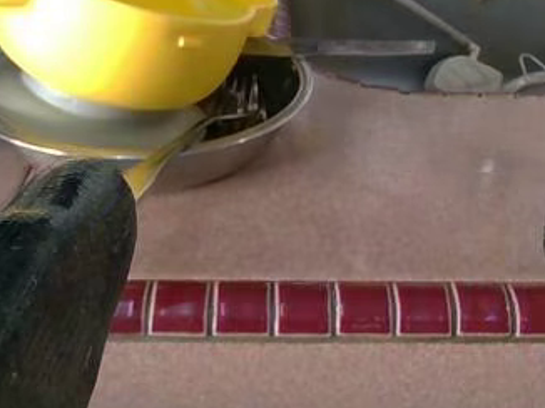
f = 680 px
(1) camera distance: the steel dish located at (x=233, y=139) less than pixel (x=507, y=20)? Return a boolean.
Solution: True
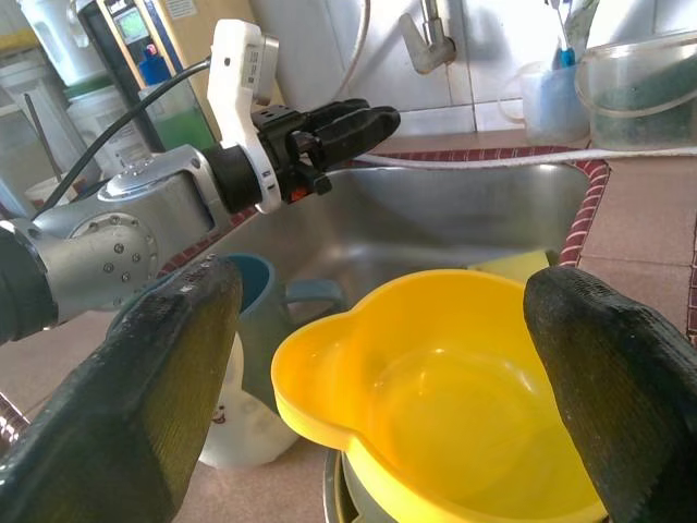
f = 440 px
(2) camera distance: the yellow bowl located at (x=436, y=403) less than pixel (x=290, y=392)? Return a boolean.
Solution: False
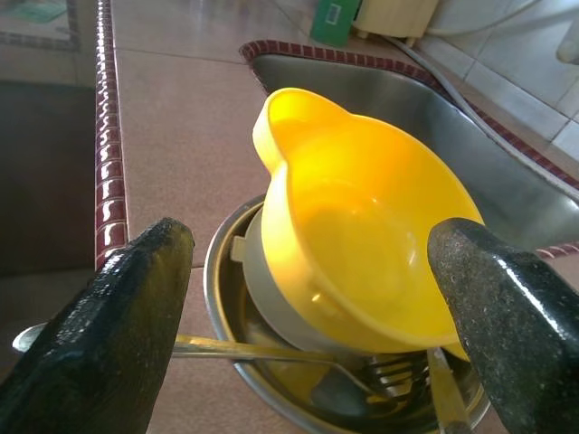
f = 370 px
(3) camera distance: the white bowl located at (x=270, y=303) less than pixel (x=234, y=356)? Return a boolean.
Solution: False
